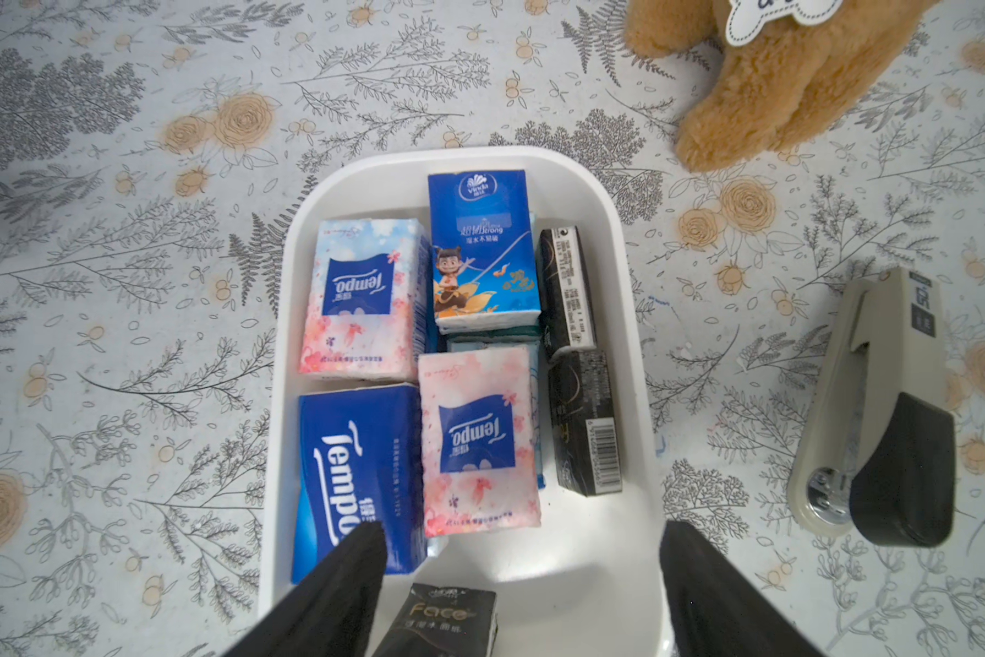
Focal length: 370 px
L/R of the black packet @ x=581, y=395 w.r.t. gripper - right
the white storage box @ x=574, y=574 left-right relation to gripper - right
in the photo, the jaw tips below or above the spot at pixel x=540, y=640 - above
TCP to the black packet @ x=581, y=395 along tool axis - 0.085 m
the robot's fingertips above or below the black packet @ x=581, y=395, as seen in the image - below
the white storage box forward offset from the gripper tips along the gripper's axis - 0.066 m
